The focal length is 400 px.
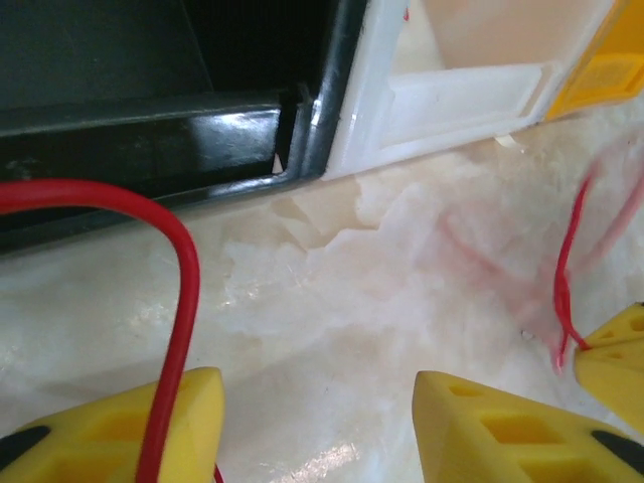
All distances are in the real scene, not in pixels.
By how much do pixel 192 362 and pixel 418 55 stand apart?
163 millimetres

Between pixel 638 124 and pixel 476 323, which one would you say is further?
pixel 638 124

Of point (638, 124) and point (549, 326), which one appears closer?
point (549, 326)

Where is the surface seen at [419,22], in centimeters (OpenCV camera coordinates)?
(5.0, -10.6, 18.7)

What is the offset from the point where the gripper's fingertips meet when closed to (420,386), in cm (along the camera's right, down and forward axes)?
(2.3, -0.2, -0.5)

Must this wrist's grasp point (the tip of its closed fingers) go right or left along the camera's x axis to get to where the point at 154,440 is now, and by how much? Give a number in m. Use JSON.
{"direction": "left", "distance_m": 0.024}

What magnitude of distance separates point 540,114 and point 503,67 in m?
0.04

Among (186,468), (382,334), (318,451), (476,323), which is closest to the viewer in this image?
(186,468)

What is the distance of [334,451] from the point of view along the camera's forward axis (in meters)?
0.13

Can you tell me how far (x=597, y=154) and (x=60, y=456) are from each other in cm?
32.7

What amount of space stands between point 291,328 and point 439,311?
0.07m

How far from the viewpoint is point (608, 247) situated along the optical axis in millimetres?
256

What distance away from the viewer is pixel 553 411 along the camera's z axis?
71 mm

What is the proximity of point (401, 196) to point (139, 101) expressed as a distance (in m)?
0.12

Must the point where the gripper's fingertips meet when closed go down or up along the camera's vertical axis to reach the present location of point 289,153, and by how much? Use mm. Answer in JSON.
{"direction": "up", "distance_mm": 57}

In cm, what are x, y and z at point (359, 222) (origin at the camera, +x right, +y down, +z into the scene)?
(1.7, -0.9, 15.4)

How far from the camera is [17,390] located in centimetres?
9.3

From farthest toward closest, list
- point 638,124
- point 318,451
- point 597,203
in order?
point 638,124 → point 597,203 → point 318,451

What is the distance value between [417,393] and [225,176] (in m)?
0.07

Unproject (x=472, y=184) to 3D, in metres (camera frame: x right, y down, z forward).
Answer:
(0.077, -0.029, 0.193)

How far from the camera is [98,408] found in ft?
0.23

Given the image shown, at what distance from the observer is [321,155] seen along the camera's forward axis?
10.4 cm

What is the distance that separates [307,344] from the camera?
0.441ft

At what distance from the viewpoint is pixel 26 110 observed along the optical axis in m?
0.07

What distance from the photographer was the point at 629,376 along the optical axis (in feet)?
0.47

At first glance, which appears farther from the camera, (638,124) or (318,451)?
(638,124)

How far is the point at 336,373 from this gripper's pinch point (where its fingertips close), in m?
0.05
